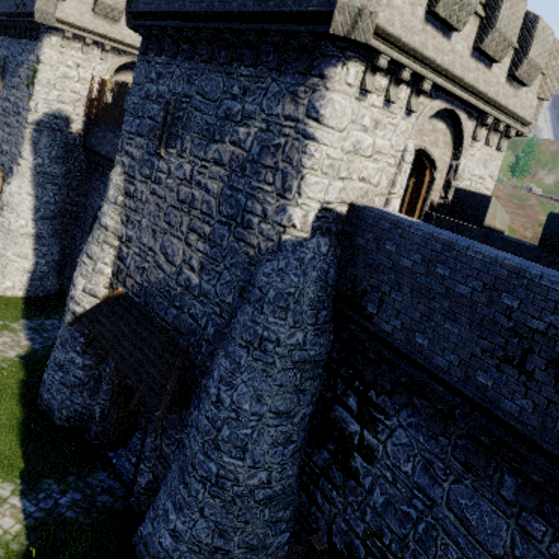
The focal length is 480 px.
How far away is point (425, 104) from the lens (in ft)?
40.7

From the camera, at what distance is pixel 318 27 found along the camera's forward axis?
9759 millimetres

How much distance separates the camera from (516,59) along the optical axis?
44.3 ft

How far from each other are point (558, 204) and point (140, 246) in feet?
238

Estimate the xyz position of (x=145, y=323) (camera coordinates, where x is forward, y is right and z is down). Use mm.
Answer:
(15233, -4012, 1207)

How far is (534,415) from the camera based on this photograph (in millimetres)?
8006

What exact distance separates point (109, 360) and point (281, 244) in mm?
9161

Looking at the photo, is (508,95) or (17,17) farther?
(17,17)

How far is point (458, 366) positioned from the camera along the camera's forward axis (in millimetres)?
9176

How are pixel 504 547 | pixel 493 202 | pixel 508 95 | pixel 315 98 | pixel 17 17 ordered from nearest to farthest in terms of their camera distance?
pixel 504 547 → pixel 315 98 → pixel 493 202 → pixel 508 95 → pixel 17 17

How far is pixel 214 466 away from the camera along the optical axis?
11973mm

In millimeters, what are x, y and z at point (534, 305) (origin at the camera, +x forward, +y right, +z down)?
(7975, 4279, 399)

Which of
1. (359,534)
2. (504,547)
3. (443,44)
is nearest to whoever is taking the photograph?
(504,547)

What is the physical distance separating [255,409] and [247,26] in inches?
365

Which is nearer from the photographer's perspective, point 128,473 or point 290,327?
point 290,327

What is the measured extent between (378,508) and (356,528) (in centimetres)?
95

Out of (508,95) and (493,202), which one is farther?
(508,95)

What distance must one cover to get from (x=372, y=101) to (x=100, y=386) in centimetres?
1345

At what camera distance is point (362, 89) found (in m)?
10.5

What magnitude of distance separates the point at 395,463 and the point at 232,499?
3868 mm

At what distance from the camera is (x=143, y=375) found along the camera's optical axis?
14.2 m

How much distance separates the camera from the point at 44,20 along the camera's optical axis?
22518mm

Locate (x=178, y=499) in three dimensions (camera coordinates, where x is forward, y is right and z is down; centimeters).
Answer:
(1291, -241, 525)
